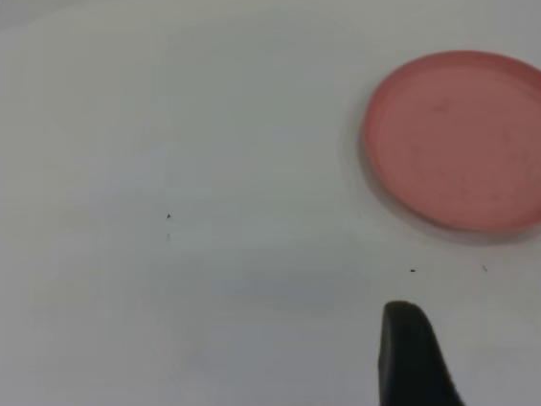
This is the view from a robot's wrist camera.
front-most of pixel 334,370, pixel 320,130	Pixel 334,370
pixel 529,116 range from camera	54.4cm
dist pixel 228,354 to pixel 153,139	22.1cm
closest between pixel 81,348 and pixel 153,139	Pixel 81,348
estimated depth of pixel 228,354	44.9cm
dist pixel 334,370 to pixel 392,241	11.9cm
